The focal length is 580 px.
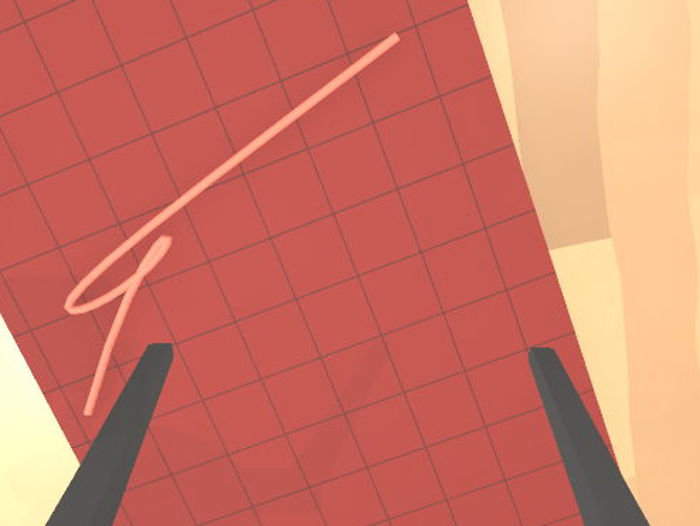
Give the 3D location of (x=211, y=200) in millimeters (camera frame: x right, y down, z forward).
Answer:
(-62, -28, 260)

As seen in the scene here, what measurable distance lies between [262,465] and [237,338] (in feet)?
0.219

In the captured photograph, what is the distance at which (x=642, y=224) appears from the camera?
0.262 meters

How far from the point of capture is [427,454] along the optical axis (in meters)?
0.285

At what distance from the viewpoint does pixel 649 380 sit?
10.93 inches

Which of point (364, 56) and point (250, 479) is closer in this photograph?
point (364, 56)

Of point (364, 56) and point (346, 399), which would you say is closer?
point (364, 56)

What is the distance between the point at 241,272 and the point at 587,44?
7.11 inches

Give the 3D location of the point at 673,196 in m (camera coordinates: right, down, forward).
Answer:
(0.145, -0.030, 0.259)

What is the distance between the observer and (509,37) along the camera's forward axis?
247 mm

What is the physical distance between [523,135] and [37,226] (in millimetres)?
221

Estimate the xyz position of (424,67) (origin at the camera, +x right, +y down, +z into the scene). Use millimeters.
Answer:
(32, -83, 247)

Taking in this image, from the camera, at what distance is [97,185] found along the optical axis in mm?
260

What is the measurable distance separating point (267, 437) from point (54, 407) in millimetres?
104

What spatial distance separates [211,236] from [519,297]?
0.470ft

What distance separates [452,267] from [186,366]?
13.4 centimetres

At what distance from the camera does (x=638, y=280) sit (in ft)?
0.878

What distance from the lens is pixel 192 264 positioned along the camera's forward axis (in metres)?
0.267

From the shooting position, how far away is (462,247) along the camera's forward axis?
0.263 meters

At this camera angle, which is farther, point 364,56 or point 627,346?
point 627,346

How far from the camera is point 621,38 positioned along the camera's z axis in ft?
0.807
